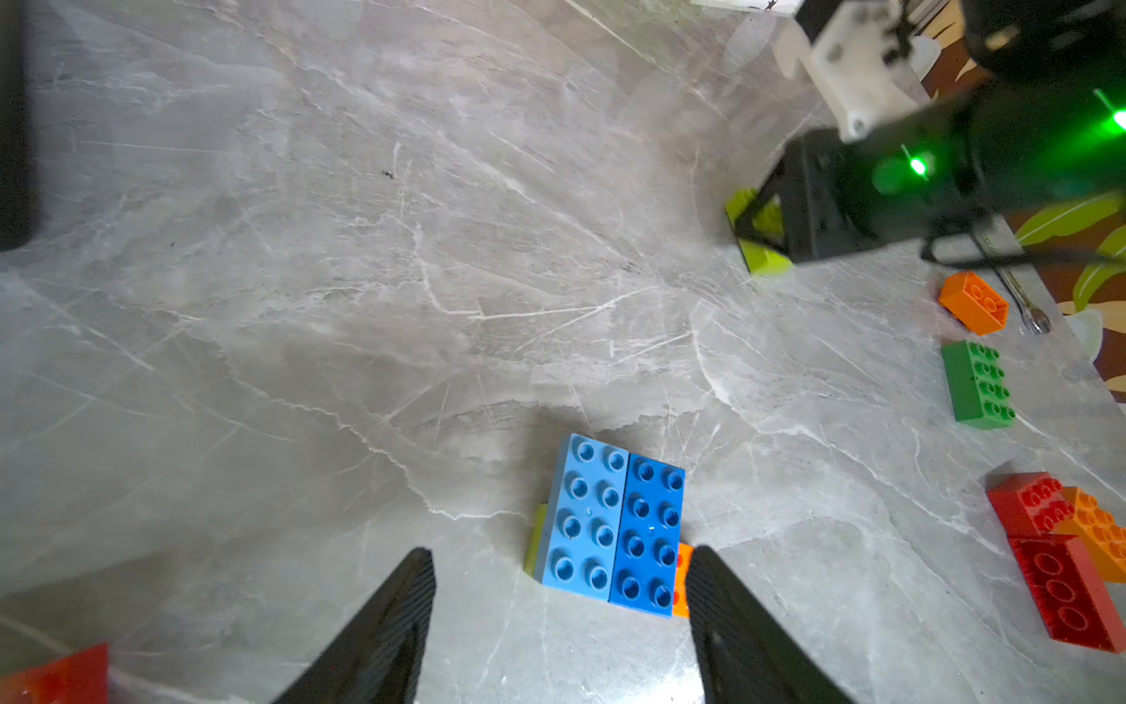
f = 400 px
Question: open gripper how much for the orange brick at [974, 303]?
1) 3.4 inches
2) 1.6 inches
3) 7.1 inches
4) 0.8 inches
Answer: 2)

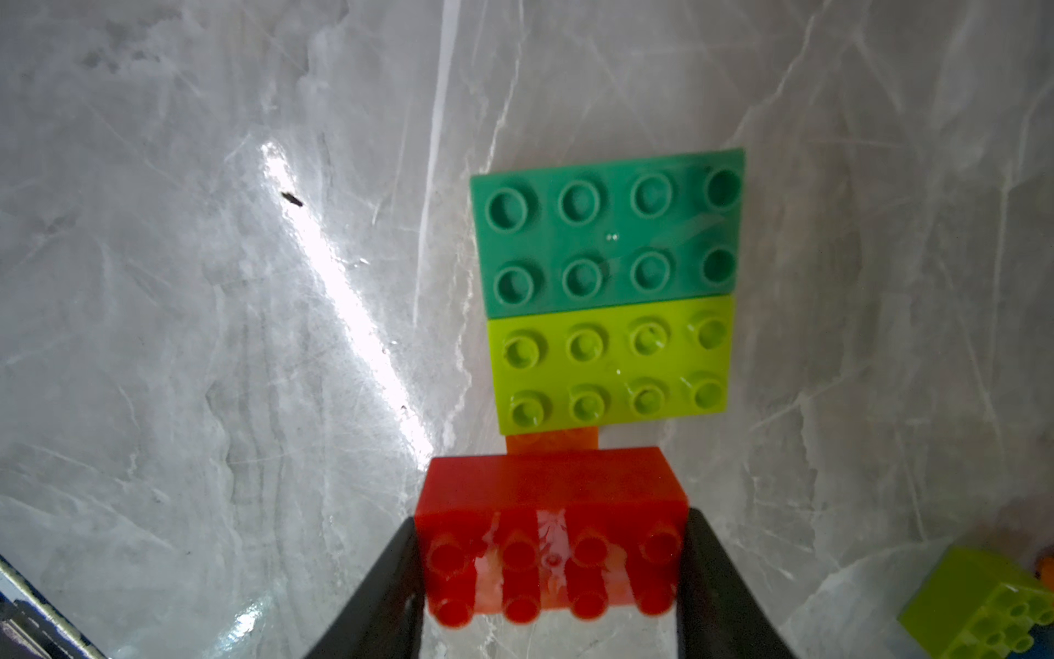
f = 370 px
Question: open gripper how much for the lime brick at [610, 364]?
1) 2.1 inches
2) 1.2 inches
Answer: 2)

